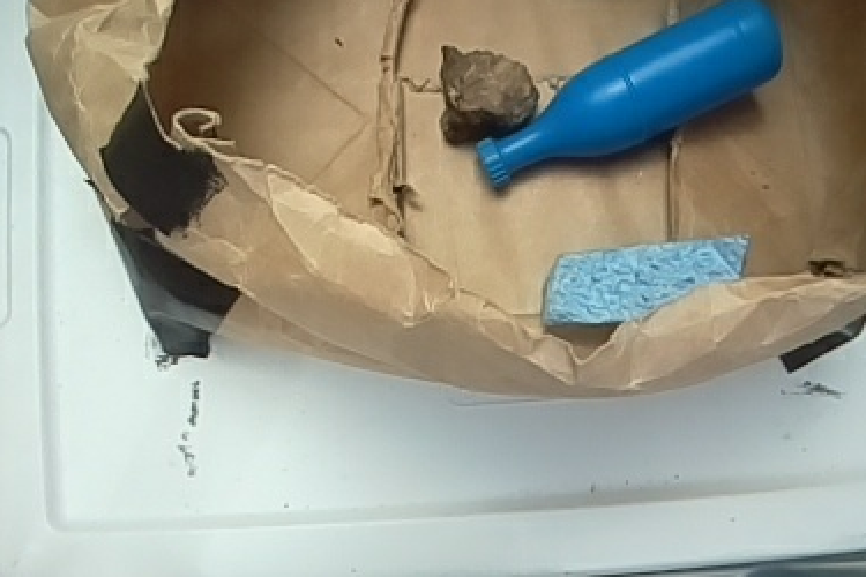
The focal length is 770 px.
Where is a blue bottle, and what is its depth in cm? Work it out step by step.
Position in the image: (636, 88)
Endpoints: (481, 170), (779, 27)
Size in the image = sqrt((779 - 481)^2 + (170 - 27)^2) = 331 px
True size ≈ 11.3 cm
Distance from the camera = focal length * true size / size in the image = 770 * 11.3 / 331 = 26.3 cm
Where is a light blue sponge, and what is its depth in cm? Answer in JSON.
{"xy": [645, 280], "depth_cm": 26.0}
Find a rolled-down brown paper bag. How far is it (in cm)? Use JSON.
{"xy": [95, 15], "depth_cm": 20.4}
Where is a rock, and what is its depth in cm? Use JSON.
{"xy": [486, 88], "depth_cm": 26.5}
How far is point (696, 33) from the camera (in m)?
0.259
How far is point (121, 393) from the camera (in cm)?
29.4
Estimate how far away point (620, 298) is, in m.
0.260
